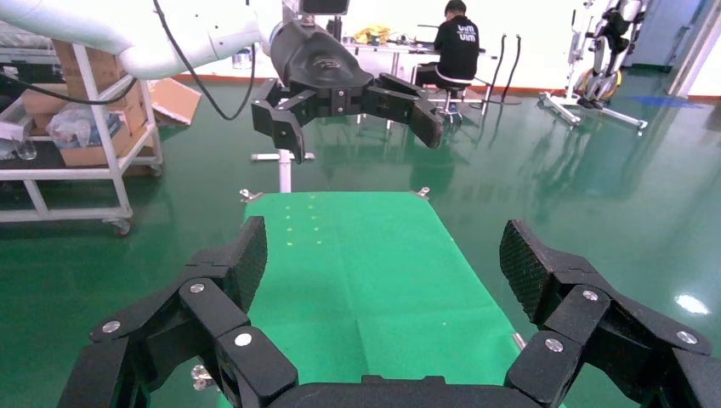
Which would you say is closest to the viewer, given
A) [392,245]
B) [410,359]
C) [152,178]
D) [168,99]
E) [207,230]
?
[410,359]

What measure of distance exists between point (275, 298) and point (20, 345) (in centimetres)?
139.8

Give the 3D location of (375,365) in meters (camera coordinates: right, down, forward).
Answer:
(0.024, 0.307, 0.718)

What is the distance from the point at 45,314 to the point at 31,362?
0.265m

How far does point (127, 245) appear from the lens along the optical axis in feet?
6.780

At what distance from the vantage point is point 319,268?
963 mm

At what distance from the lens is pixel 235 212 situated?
7.790ft

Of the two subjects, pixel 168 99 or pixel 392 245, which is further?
pixel 168 99

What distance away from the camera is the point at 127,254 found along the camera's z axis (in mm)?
2001

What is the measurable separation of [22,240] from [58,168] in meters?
0.548

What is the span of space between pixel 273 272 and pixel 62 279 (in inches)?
61.21

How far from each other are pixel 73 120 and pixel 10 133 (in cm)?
29.3

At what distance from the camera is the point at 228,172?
2850 millimetres

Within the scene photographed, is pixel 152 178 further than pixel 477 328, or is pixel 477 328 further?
pixel 152 178

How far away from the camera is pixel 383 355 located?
0.739m

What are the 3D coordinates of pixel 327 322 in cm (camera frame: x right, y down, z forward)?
(-7.7, 24.9, 80.6)

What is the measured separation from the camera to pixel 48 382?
137.4cm

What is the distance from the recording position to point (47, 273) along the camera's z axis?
185.9 cm

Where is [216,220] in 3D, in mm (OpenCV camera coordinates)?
(-909, 77, 2296)

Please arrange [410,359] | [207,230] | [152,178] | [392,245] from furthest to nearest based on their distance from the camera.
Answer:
1. [152,178]
2. [207,230]
3. [392,245]
4. [410,359]

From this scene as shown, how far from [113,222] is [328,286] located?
5.898ft

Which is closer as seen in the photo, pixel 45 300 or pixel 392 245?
pixel 392 245

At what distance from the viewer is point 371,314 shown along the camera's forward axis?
832mm
